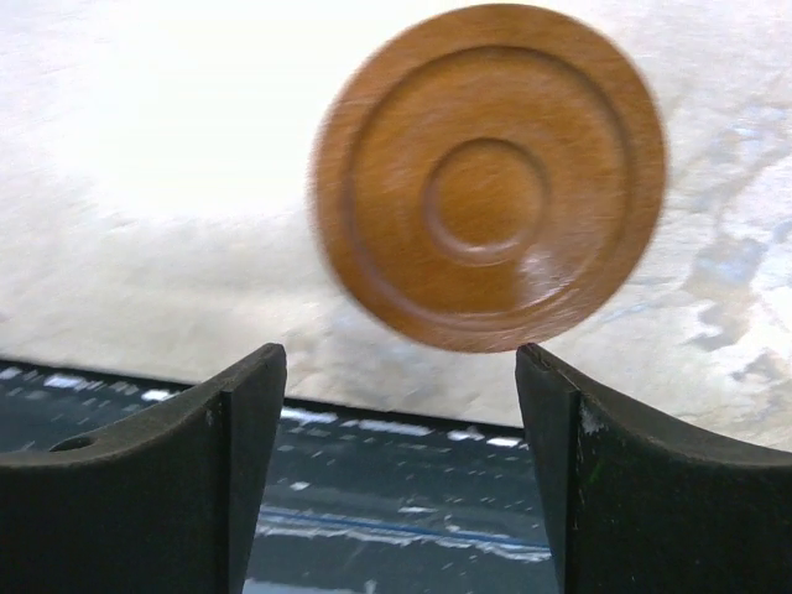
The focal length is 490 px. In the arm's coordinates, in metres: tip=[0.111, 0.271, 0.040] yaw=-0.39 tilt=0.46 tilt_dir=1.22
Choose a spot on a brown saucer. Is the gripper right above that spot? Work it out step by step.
Brown saucer: at (490, 166)
Where the gripper would land: (402, 319)
Gap right in the image ≈ 0.027 m
Gap up in the image ≈ 0.052 m
Image right, in the arm's axes = (cos(yaw), sin(yaw)) = (cos(-0.39), sin(-0.39)) = (0.925, -0.380)
Image up, in the arm's axes = (-sin(yaw), cos(yaw)) = (0.380, 0.925)
Move = gap right * image right + gap up * image up = 0.027 * (0.925, -0.380) + 0.052 * (0.380, 0.925) = (0.045, 0.038) m
Goal = tip + move = (0.111, 0.271) + (0.045, 0.038) = (0.156, 0.309) m
Length of the move = sqrt(0.045^2 + 0.038^2) = 0.059 m
Lined up (within 0.02 m)? 0.059 >= 0.02, so no
